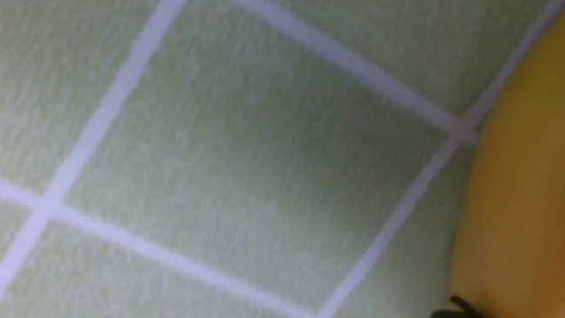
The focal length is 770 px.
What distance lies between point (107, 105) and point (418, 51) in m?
0.043

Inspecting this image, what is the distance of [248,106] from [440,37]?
1.13 inches

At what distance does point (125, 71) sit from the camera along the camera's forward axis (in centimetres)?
9.9

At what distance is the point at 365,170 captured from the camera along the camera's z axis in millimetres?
115

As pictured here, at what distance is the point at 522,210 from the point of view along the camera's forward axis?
101 millimetres

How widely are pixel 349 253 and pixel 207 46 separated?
41 mm

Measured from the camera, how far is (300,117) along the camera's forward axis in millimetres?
109

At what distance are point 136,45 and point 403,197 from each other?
0.047m

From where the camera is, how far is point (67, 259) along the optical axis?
0.356 feet

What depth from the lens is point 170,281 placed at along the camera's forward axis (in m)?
0.114

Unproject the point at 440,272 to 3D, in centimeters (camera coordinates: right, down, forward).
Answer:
(2.6, 1.9, 12.7)

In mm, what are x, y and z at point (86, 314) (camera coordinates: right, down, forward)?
(-29, 23, 113)

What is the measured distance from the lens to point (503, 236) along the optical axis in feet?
0.342

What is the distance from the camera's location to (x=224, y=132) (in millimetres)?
107

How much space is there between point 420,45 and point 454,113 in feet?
0.042

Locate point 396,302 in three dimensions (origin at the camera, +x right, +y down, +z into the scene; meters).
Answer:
(0.019, 0.024, 0.127)

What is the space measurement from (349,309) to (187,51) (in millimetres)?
52

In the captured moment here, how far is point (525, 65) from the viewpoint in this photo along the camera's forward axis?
0.348ft
